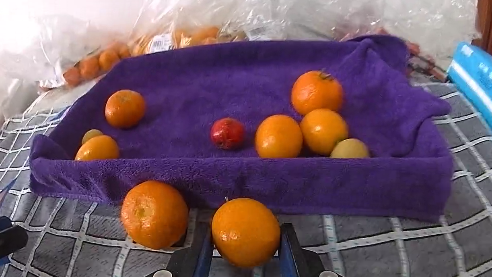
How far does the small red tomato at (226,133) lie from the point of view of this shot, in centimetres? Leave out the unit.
17.7
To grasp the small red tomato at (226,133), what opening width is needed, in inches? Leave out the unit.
1.0
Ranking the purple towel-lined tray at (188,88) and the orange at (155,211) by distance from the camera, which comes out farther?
purple towel-lined tray
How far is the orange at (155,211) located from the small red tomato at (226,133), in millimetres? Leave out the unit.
79
